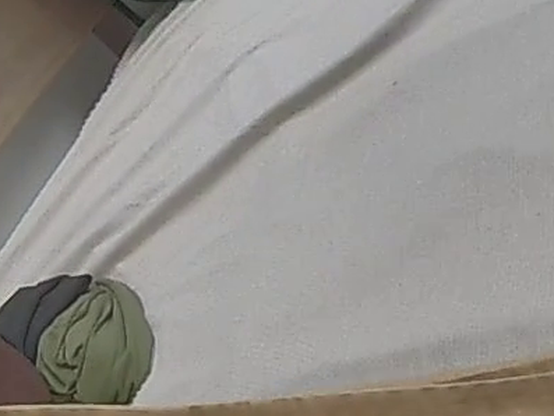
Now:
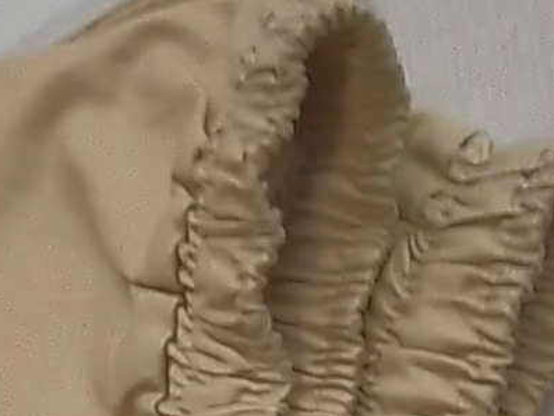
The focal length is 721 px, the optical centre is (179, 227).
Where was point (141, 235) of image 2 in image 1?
out of view
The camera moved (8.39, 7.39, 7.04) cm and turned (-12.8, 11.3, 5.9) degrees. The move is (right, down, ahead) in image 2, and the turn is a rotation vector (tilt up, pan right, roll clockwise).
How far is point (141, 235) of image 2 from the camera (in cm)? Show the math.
Match in image 1: out of view, so can't triangulate
Depth: about 15.6 cm
